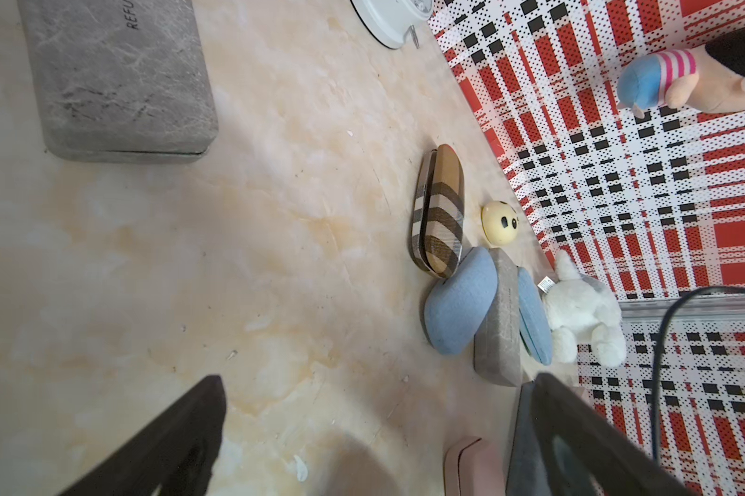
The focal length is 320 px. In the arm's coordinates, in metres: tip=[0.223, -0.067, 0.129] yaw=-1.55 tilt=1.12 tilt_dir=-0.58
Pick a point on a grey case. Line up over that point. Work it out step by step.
Grey case: at (107, 46)
Where the gripper would land: (204, 370)
Offset right in the picture ≈ -0.078 m
Offset up in the picture ≈ 0.127 m
Picture right, in the arm's axes = (cos(yaw), sin(yaw)) = (cos(-1.55), sin(-1.55)) = (0.021, -1.000)
Picture up, in the arm's axes = (-sin(yaw), cos(yaw)) = (1.000, 0.021)
Move = offset right × picture right + offset up × picture up = -0.078 × (0.021, -1.000) + 0.127 × (1.000, 0.021) = (0.125, 0.081) m
Target = tip + move = (0.223, -0.067) + (0.125, 0.081) = (0.348, 0.014) m
Length of the move = √(0.125² + 0.081²) = 0.149 m
Already lined up (within 0.02 m)? 0.149 ≥ 0.02, so no
